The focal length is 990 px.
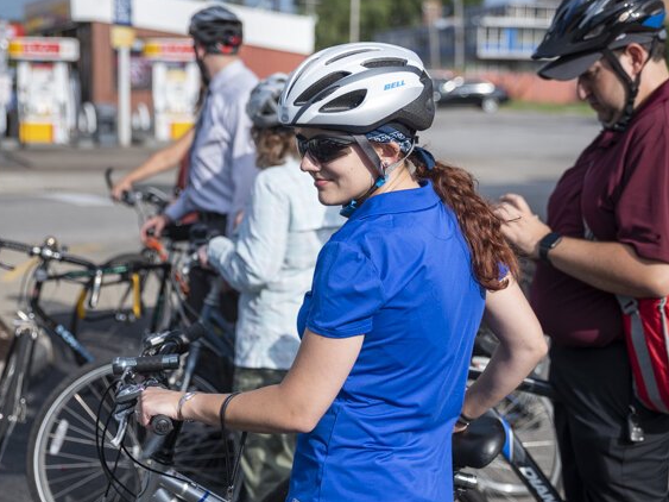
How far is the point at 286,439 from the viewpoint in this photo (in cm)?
372

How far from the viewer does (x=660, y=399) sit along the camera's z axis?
111 inches

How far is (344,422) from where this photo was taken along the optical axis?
2048 millimetres

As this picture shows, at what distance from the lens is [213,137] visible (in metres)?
5.29

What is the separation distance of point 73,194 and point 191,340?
13865 millimetres

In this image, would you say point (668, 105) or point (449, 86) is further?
point (449, 86)

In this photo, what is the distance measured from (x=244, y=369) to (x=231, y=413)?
5.32 ft

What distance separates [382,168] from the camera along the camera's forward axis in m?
2.07

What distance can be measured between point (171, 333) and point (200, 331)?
120 millimetres

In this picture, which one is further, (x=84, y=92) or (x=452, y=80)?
(x=452, y=80)

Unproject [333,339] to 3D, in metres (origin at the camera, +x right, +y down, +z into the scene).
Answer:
(0.00, 0.17, 1.92)

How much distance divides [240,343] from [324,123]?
1.80 meters

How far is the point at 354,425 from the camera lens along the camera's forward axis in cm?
204

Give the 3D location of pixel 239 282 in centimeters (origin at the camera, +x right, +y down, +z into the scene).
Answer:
(-35, 12, 363)

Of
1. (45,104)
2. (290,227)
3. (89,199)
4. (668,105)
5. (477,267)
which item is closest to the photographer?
(477,267)

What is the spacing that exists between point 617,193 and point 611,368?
528 millimetres

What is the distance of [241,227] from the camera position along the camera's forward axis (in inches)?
144

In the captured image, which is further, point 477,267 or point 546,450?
point 546,450

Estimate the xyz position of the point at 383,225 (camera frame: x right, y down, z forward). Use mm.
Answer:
(97, -51, 1980)

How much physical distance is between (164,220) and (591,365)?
281 cm

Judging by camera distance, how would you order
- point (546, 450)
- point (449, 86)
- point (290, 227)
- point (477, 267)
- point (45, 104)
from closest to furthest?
point (477, 267) → point (290, 227) → point (546, 450) → point (45, 104) → point (449, 86)

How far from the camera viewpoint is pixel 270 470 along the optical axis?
3763 mm

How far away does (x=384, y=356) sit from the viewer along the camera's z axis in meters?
2.01
